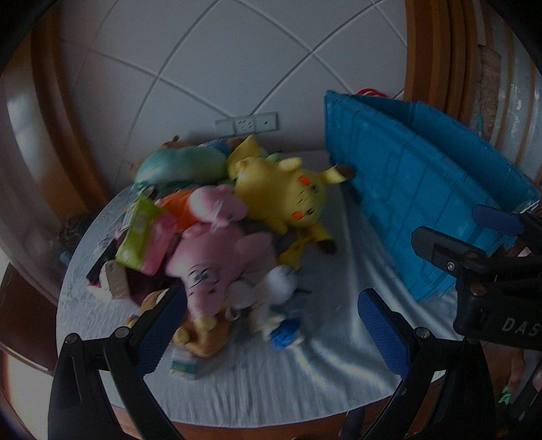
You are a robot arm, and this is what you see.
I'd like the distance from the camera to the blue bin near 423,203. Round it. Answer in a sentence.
The blue bin near 423,203 appears at a camera distance of 0.25 meters.
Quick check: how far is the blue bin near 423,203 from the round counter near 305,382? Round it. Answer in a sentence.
The actual distance between the blue bin near 423,203 and the round counter near 305,382 is close to 0.36 meters.
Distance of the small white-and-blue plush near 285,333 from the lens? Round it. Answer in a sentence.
The range from the camera to the small white-and-blue plush near 285,333 is 0.33 meters.
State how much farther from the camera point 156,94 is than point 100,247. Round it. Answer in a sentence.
The distance from the camera to point 156,94 exceeds that to point 100,247 by 0.08 meters.
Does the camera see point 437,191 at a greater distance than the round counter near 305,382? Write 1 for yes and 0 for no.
0
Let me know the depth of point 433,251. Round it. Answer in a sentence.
Point 433,251 appears at a camera distance of 0.09 meters.
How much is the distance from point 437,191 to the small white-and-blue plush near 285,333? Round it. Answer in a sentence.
The direct distance between point 437,191 and the small white-and-blue plush near 285,333 works out to 0.33 meters.
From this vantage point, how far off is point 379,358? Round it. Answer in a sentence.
The distance between the camera and point 379,358 comes out to 0.30 meters.
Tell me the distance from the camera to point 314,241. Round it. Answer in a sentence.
Point 314,241 sits 0.51 meters from the camera.
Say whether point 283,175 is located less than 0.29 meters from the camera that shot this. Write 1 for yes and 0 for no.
0
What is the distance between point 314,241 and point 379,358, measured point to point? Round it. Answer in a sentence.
Taking depth into account, point 314,241 and point 379,358 are 0.32 meters apart.
